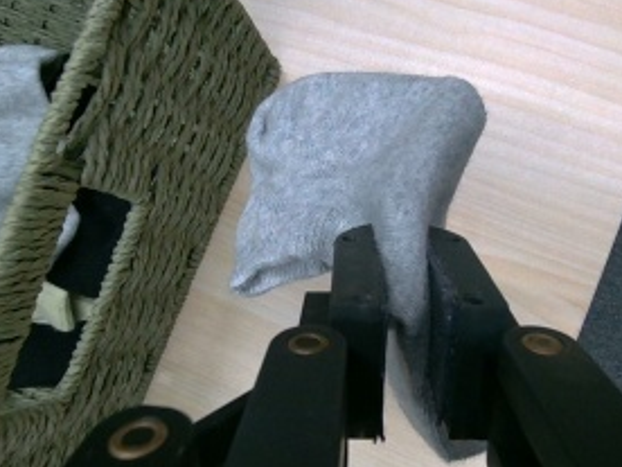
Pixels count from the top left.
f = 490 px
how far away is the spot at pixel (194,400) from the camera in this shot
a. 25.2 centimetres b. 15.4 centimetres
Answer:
a. 25.2 centimetres
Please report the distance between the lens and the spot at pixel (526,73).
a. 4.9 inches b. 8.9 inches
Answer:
b. 8.9 inches
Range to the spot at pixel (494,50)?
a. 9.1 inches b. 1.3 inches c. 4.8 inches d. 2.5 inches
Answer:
a. 9.1 inches
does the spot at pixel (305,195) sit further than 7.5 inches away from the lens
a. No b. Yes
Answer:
a. No
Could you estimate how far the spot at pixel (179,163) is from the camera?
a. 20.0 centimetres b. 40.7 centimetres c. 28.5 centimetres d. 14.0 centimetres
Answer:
a. 20.0 centimetres
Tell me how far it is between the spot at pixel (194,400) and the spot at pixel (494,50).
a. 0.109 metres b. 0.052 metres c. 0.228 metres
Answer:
c. 0.228 metres
